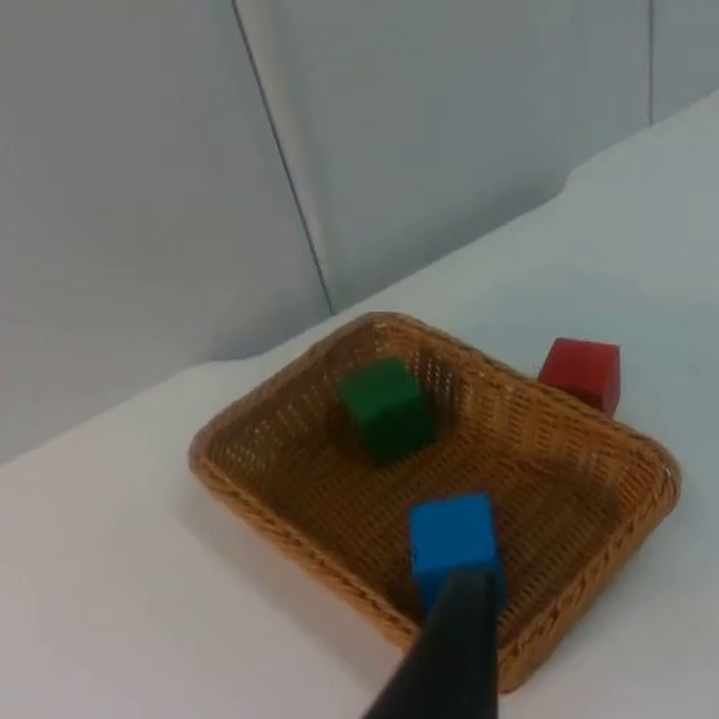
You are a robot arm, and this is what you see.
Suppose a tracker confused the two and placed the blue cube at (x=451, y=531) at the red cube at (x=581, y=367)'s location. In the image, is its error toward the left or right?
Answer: right
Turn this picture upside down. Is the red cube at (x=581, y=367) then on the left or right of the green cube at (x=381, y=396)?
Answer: left
